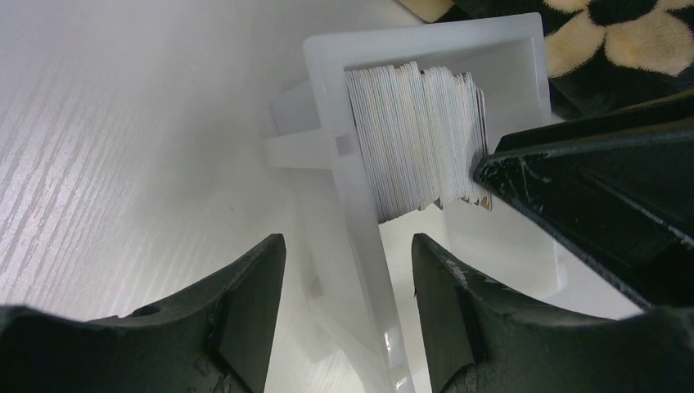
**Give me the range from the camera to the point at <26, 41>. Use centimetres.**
around 13.3 cm

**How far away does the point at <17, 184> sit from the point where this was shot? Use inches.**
around 5.3 in

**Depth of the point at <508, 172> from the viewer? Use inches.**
around 5.3 in

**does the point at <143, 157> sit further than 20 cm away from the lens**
no

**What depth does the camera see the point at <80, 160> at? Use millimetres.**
around 144 mm

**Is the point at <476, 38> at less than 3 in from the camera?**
no

